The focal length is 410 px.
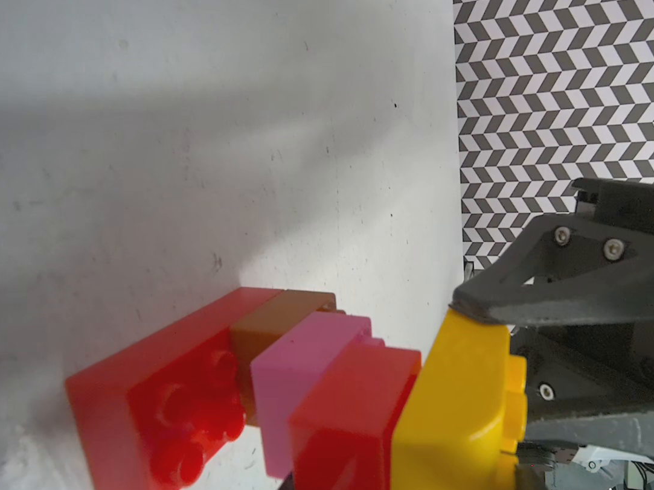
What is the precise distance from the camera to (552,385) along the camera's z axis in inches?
5.28

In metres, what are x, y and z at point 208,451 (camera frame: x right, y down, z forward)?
(-0.030, 0.050, 0.110)

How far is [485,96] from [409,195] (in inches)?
12.22

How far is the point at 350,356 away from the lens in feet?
0.329

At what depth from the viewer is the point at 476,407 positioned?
0.077 meters

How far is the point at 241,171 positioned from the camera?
155 millimetres

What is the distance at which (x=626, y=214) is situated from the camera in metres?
0.136

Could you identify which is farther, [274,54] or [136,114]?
[274,54]

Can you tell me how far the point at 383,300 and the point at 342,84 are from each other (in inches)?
5.69

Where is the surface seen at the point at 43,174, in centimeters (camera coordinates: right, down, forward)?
(-5.9, -1.4, 9.6)

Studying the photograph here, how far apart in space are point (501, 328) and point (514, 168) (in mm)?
556

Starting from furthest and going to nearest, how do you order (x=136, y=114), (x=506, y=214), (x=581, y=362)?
(x=506, y=214), (x=581, y=362), (x=136, y=114)

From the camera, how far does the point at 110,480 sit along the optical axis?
0.105 m

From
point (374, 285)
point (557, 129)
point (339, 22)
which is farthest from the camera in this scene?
point (557, 129)

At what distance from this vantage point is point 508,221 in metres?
0.606

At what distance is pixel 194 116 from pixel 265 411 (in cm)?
8.6

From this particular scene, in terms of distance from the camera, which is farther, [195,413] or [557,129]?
[557,129]

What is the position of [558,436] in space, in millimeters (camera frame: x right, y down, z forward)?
(76, 59, 124)

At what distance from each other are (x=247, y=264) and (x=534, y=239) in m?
0.106

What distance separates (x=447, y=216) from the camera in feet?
1.751

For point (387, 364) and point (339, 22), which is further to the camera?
point (339, 22)

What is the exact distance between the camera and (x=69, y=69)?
0.100m

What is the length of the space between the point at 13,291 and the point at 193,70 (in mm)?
75
